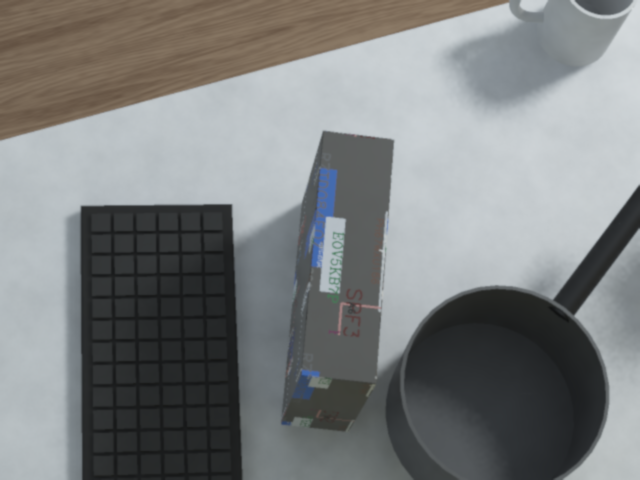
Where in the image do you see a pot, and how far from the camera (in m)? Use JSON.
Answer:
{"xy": [506, 378], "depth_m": 1.427}

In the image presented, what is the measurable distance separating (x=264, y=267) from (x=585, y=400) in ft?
0.967

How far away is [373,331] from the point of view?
126.0 centimetres

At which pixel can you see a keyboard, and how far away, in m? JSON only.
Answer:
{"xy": [159, 343], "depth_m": 1.392}

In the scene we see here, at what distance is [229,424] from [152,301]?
12.3 centimetres

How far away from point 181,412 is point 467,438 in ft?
0.793

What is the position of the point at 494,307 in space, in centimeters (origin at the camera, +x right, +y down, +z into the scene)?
(14.6, 5.7, 140.0)

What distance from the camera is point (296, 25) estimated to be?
2.412 m

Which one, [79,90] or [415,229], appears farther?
[79,90]

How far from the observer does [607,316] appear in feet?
4.791

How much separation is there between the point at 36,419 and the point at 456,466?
351mm

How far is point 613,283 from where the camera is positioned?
57.92 inches

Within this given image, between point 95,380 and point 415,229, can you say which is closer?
point 95,380

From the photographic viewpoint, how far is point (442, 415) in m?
1.410

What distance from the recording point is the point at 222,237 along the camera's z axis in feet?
4.679

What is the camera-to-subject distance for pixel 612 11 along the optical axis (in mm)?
1531

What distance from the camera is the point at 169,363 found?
4.552ft

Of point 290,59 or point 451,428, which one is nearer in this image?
point 451,428

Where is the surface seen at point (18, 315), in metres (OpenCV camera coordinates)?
(-0.253, 0.063, 1.401)
